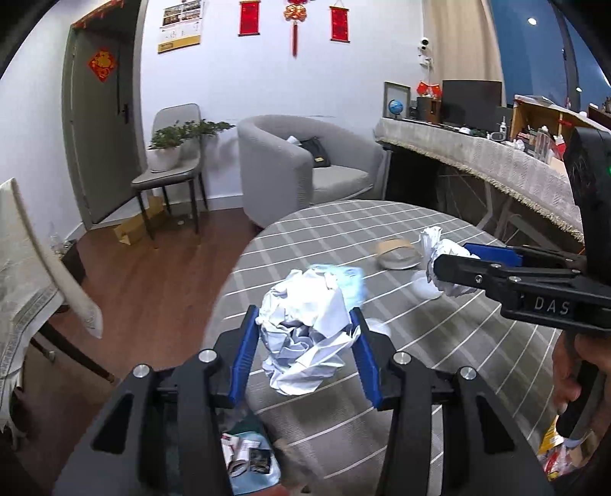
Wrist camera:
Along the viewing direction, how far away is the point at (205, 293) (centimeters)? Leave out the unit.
95.1
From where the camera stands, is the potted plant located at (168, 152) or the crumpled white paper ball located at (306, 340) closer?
crumpled white paper ball
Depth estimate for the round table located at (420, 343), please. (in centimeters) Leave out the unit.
18.3
